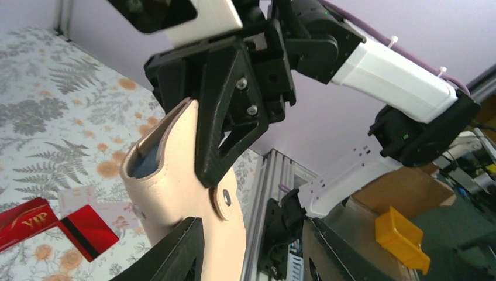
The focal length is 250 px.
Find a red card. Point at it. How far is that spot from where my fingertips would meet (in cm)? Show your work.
Where the fingertips would meet: at (253, 231), depth ≈ 9.5 cm
Red card: at (28, 219), depth ≈ 38.3 cm
Forward = object depth - fingertip depth = 38.3 - 9.5 = 28.8 cm
Right of the fingertips ≈ -33.9 cm
Down from the fingertips ≈ 8.7 cm
Total distance = sqrt(forward^2 + right^2 + down^2) = sqrt(28.8^2 + (-33.9)^2 + 8.7^2) = 45.3 cm
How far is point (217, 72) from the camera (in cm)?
13.9
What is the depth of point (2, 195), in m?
0.388
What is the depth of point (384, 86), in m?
0.287
